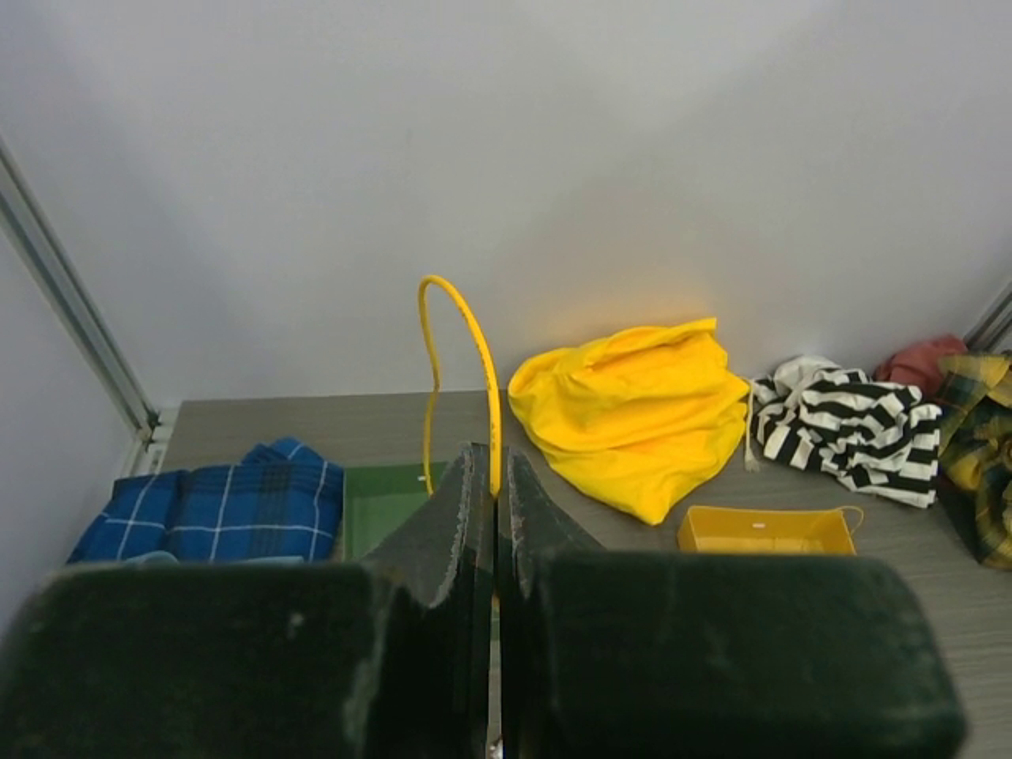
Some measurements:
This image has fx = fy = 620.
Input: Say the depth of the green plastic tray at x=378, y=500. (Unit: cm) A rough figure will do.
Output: 76 cm
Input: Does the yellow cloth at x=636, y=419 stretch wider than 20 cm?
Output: Yes
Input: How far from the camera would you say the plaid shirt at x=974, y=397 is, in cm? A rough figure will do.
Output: 74 cm
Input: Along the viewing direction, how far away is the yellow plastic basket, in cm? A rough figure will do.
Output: 74 cm
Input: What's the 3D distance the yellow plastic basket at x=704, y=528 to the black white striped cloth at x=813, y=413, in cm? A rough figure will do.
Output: 23 cm
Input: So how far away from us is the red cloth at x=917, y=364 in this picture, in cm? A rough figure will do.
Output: 86 cm
